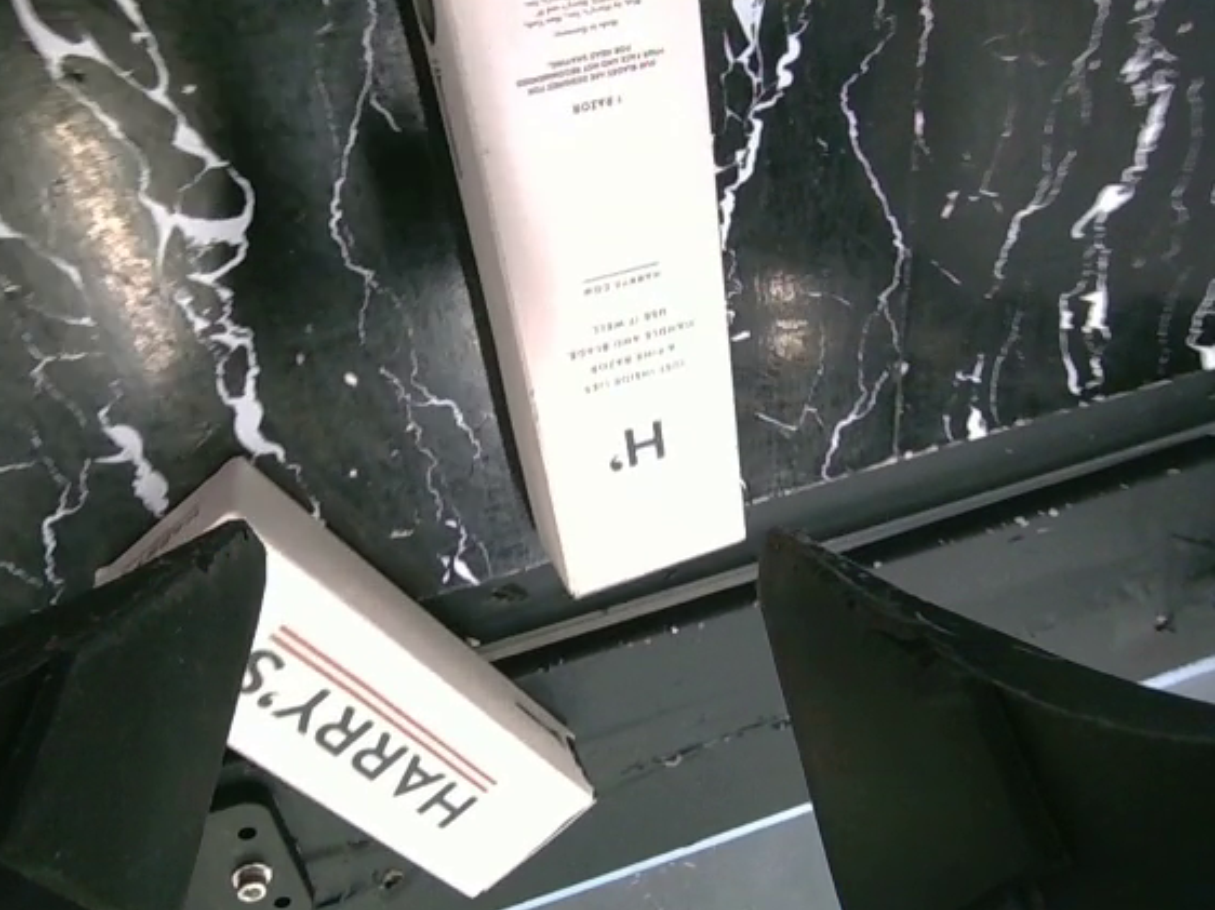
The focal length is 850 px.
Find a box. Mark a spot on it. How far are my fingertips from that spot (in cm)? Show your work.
Where the fingertips would meet: pixel (515, 547), depth ≈ 14.9 cm
Box: pixel (366, 705), depth ≈ 24.8 cm
Ahead = object depth − fingertip depth = 24.8 − 14.9 = 9.9 cm
Right of the fingertips ≈ -4.5 cm
Down from the fingertips ≈ 6.0 cm
Distance = √(ahead² + right² + down²) = √(9.9² + (-4.5)² + 6.0²) = 12.4 cm
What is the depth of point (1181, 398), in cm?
33.5
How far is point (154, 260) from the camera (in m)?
0.213
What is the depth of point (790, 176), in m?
0.246
